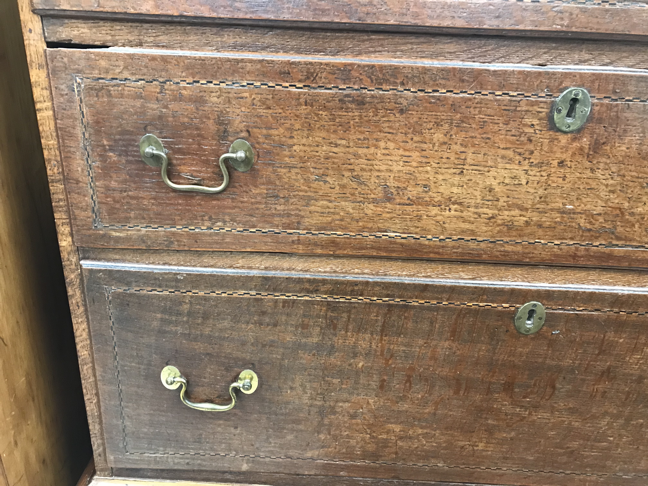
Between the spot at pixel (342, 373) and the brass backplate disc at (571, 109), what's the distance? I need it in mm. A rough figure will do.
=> 367
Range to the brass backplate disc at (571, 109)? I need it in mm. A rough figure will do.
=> 558
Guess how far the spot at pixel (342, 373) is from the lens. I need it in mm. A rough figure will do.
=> 664
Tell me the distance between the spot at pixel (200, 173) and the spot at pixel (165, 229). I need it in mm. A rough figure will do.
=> 74
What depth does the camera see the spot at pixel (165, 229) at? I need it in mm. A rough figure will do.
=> 605
